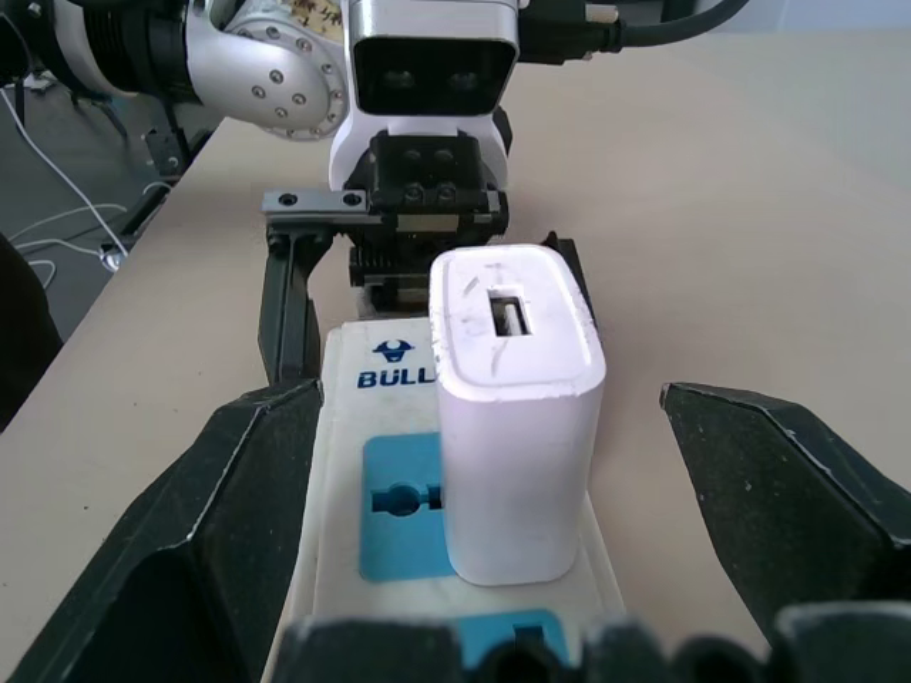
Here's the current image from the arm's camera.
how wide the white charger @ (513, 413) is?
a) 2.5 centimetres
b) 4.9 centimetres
a
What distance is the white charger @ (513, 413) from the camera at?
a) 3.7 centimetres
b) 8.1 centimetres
b
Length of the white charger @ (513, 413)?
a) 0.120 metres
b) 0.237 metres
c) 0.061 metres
c
